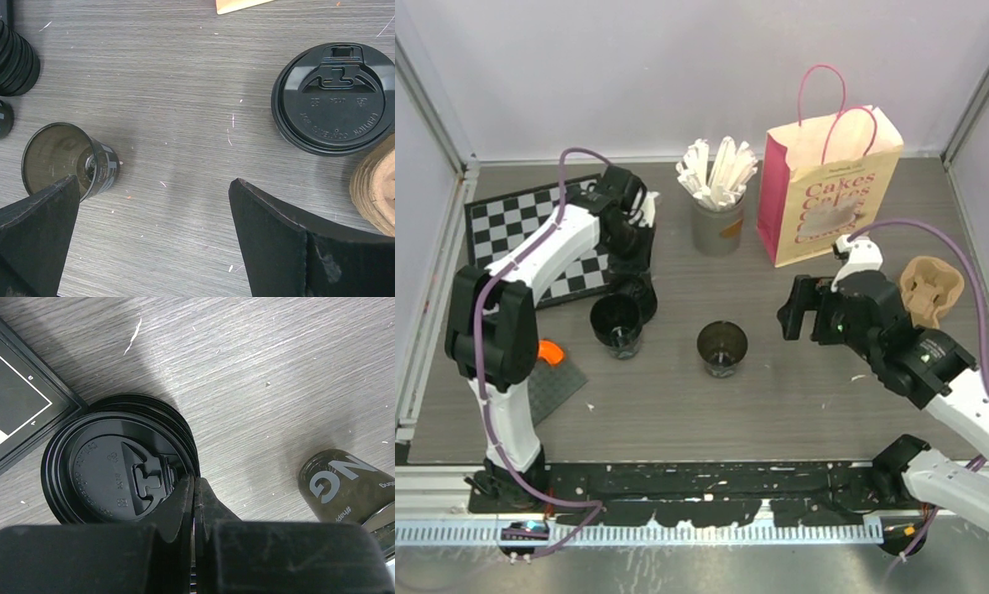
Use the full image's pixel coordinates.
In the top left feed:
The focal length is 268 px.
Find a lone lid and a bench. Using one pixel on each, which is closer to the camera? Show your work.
Lone lid: pixel (338, 99), depth ~ 20.0 cm
Bench: pixel (178, 92), depth ~ 33.8 cm
Comparison: 20.0 < 33.8
Closer to the camera: lone lid
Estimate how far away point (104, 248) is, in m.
0.347
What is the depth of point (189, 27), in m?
0.341
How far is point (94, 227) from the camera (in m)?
0.353
